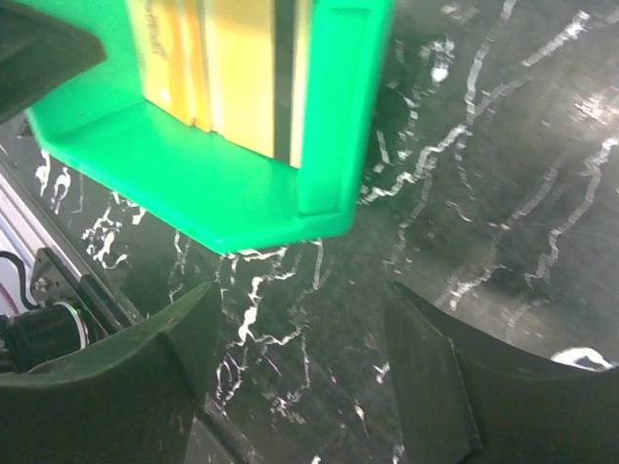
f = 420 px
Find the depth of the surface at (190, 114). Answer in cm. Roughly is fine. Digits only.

25

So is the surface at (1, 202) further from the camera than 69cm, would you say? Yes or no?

No.

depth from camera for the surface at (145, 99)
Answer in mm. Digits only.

262

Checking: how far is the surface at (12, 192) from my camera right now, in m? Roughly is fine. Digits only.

0.48

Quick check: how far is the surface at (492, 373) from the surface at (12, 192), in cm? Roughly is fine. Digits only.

57

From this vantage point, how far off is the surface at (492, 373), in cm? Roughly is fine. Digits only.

6

